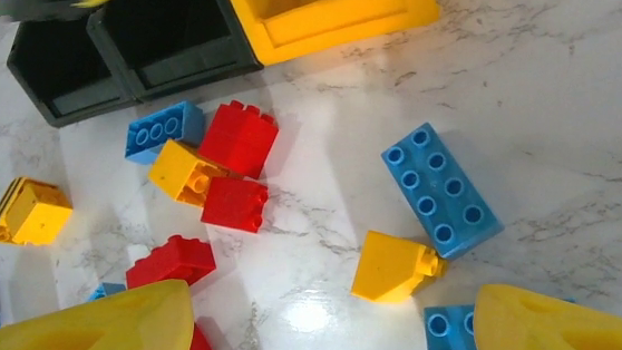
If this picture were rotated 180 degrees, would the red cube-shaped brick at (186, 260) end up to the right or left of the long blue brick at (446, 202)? right
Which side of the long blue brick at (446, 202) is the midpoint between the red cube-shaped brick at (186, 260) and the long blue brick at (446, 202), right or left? left
